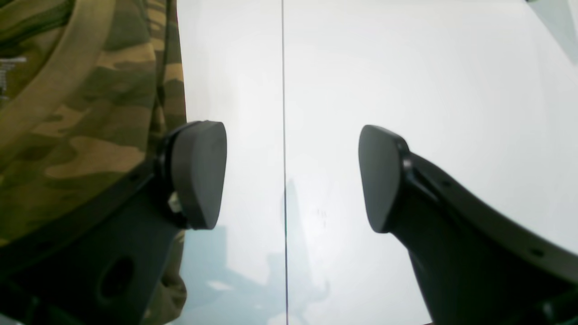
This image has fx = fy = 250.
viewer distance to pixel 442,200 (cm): 6.3
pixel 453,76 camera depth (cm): 27.3
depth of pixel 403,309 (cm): 25.1
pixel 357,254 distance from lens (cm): 23.2
